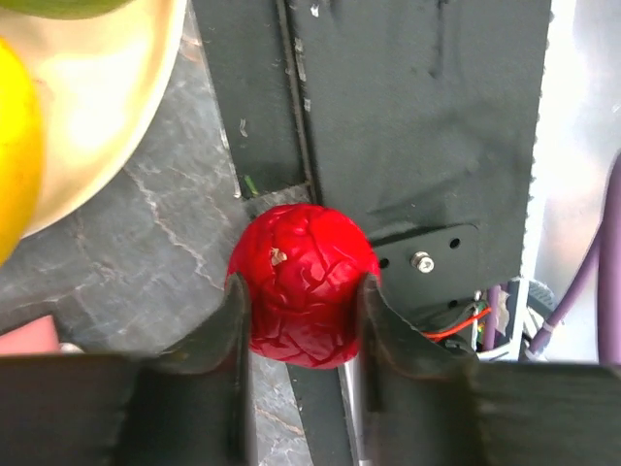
Query: Which is the more faraway one, the point at [393, 80] or the point at [277, 199]?
Result: point at [277, 199]
Query: Which is the more faraway one, the point at [332, 121] or the point at [542, 194]?
Result: point at [542, 194]
Query: Which is the more faraway one, the point at [247, 159] or the point at [315, 38]?
Result: point at [247, 159]
Query: In this picture, how far from the camera is the point at [111, 256] in mm? Just the number.
Result: 162
Query: need distance the point at [332, 121] to the point at [542, 194]
[mm] Just the number.
Result: 131
